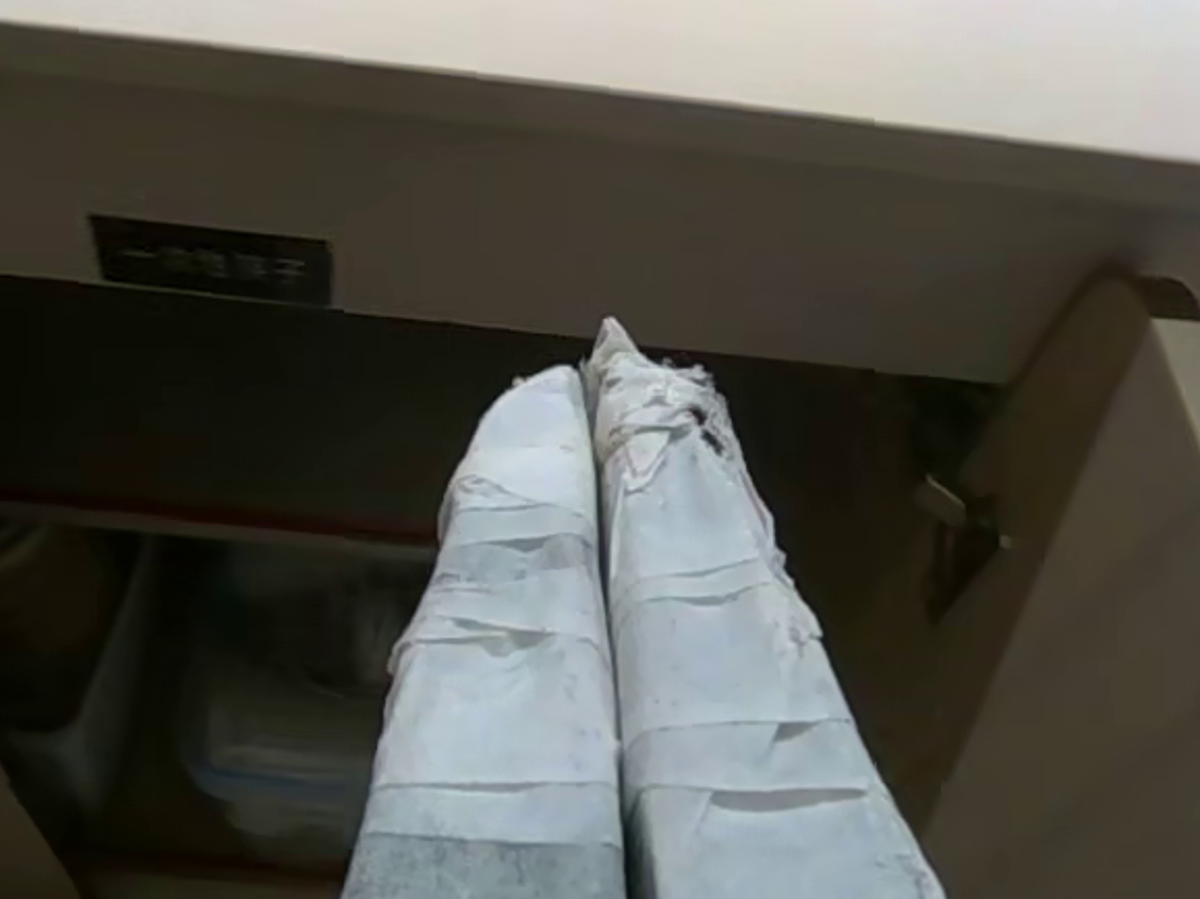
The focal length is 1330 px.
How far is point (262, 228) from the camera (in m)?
0.369
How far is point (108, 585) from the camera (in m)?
0.901
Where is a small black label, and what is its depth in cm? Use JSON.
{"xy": [187, 257], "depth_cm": 38.2}
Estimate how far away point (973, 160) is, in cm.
31.5
